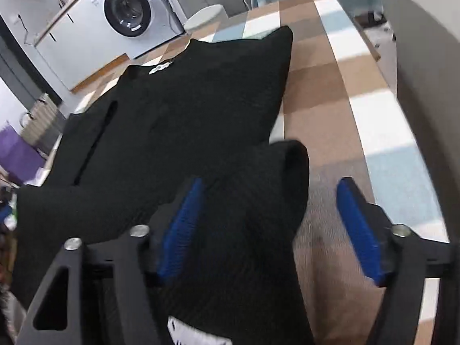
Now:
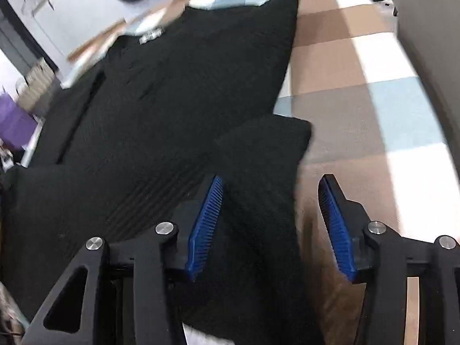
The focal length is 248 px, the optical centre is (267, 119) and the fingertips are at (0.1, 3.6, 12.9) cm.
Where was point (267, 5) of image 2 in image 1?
[263, 39]
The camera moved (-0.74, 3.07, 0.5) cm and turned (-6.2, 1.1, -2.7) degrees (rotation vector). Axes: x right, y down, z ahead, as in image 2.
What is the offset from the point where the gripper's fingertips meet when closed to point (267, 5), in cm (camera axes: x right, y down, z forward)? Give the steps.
Same point in image 1: (263, 39)
Lens distortion: too large to triangulate
Estimated depth ≈ 29.7 cm
Right of the camera ≈ 0.0 cm
Down from the camera ≈ -14.8 cm
Offset = (right, down, depth) - fingertips = (0.0, -14.8, 29.7) - (0.1, 3.6, 12.9) = (-0.1, -18.4, 16.8) cm
If I closed now, would that point be between the fingertips? no
